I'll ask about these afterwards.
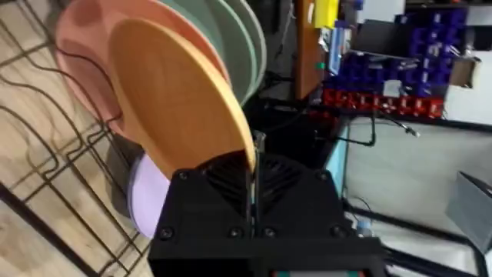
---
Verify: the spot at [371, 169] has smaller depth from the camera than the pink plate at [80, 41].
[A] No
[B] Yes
A
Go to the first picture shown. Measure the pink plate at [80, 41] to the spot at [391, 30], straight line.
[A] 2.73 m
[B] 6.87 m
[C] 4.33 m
A
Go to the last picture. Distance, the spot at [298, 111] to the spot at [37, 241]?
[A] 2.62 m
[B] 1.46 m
A
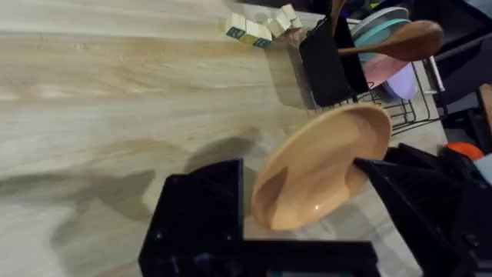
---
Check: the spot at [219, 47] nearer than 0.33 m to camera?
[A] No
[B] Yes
A
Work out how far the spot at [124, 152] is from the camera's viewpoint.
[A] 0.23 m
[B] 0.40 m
B
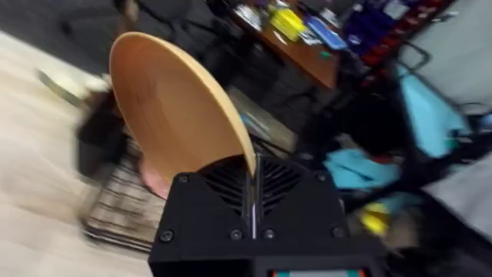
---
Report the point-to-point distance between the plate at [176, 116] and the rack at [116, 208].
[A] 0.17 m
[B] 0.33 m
B
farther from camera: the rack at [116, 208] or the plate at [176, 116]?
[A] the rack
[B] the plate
A
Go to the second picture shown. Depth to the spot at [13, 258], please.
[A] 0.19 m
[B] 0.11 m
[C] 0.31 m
C
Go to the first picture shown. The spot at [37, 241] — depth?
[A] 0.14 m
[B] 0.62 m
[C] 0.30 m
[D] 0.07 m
C
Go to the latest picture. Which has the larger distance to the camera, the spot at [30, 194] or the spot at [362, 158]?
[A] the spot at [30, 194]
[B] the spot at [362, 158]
B
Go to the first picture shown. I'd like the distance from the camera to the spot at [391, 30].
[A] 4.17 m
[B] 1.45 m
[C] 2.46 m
C
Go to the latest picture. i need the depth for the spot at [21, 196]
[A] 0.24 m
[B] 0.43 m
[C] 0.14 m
B
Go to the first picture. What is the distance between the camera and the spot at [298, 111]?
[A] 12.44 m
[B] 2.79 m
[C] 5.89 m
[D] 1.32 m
B
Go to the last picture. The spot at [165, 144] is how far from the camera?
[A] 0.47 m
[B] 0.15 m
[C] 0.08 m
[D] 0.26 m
D
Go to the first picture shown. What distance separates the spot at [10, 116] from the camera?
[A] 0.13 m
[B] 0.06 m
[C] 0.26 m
C
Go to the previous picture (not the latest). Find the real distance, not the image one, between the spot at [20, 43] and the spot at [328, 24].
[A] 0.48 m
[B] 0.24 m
A
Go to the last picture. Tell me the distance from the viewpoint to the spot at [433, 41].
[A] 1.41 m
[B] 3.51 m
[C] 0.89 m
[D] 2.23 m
D
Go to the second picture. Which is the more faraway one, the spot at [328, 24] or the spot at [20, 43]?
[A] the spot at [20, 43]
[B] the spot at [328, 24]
B
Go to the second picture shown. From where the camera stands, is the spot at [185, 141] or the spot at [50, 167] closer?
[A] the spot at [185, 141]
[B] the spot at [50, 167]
B
